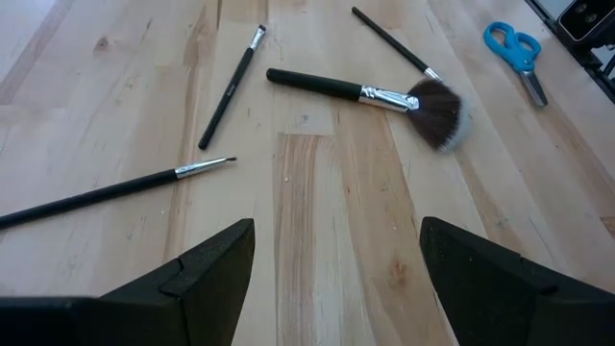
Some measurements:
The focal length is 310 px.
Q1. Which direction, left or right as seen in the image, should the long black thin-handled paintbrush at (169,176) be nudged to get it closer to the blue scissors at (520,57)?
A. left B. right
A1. B

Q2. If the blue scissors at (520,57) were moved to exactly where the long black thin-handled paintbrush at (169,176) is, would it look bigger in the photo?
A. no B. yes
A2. B

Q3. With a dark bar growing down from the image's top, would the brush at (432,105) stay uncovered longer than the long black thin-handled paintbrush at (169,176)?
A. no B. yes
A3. A

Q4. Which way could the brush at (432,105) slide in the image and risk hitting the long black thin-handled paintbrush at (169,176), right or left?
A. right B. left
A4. B

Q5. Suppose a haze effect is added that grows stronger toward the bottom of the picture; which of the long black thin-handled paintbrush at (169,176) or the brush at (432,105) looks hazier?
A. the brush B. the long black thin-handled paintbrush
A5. B

